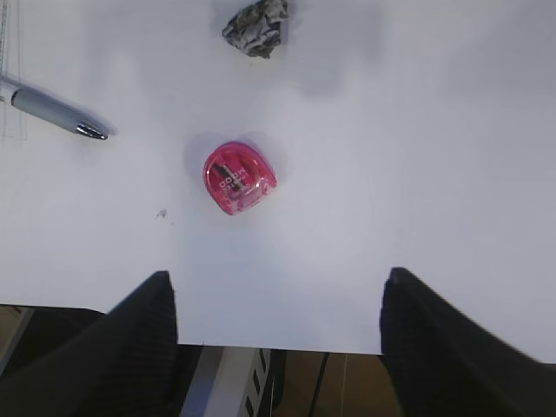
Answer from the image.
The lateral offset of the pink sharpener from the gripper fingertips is 1.9 centimetres left.
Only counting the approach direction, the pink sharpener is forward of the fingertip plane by 13.1 centimetres.
